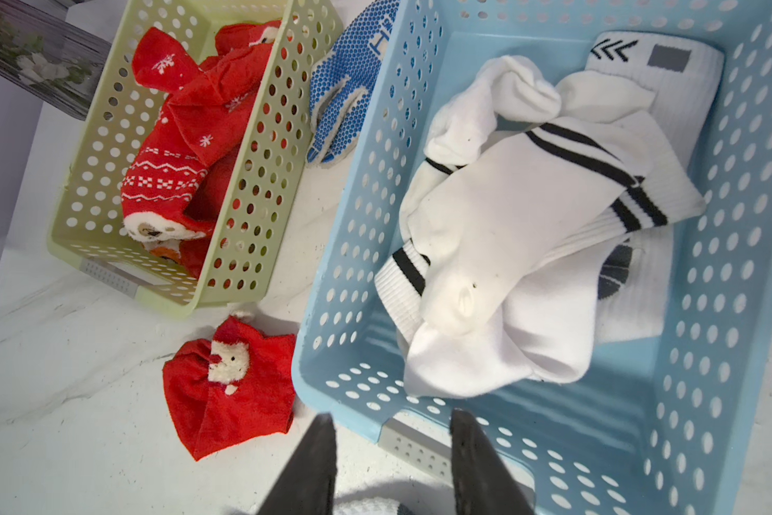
If a card slides sideways across the lens and the white sock @ <494, 218> is still visible after the blue dotted glove is hidden, which side did the card come from, right or left?
=> left
Scanning the photo from left to right, which object comes up first: the blue dotted glove or the white sock @ <494, 218>?
=> the blue dotted glove
Does `assert z(the white sock @ <494, 218>) <= z(the blue dotted glove)` pass, with z the distance along the camera's optical axis?
=> yes
Would the blue basket @ <630, 443> get closer to the centre if the camera's view shifted right?
=> yes
